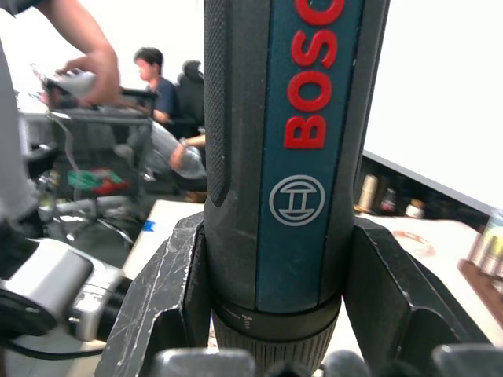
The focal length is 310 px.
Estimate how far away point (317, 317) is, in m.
0.079
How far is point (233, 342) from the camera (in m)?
0.084
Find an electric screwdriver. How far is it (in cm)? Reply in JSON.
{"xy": [288, 86], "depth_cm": 5.7}
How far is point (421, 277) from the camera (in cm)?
6.2
